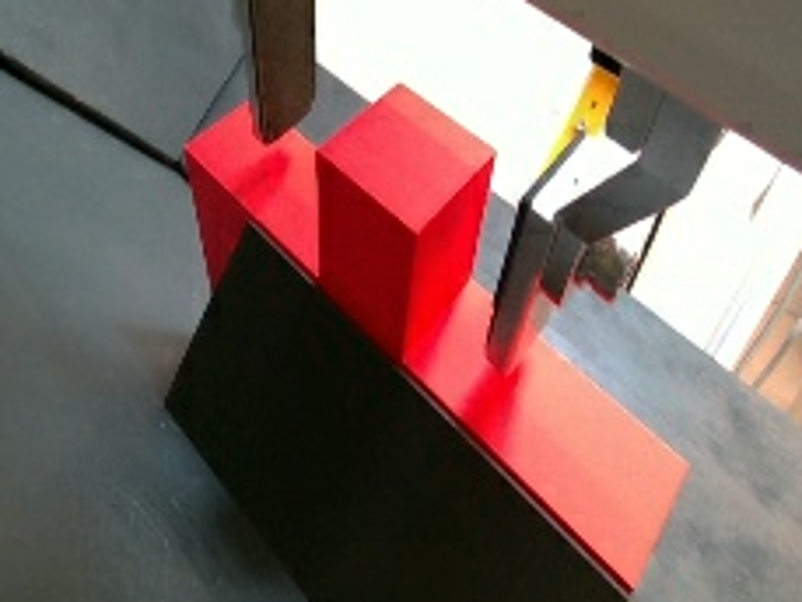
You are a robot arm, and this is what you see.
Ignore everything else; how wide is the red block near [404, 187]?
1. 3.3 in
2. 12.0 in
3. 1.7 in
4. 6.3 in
3

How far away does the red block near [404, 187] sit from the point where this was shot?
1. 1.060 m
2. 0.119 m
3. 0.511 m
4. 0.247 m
2

